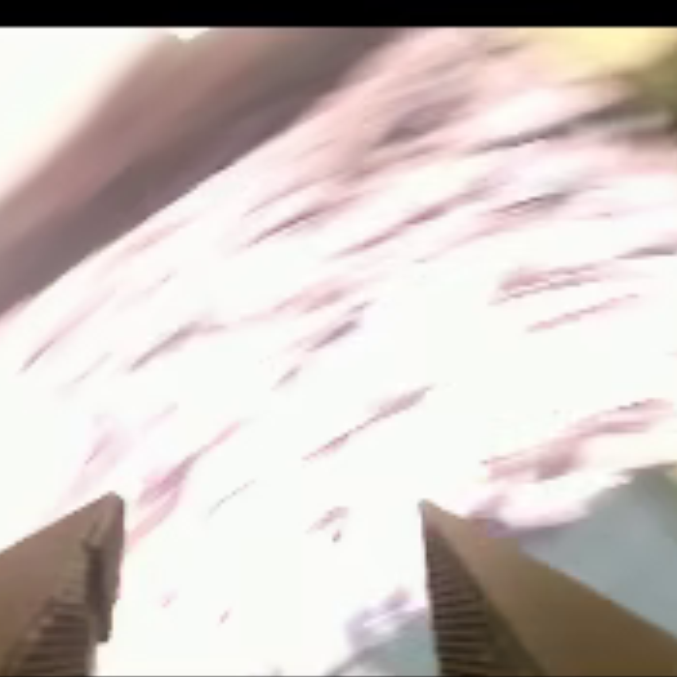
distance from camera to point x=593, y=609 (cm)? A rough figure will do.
12 centimeters
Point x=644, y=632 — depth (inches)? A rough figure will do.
4 inches
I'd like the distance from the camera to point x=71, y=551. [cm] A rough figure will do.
13 centimeters
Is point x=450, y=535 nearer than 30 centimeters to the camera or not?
yes
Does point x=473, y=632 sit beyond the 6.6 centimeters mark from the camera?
yes
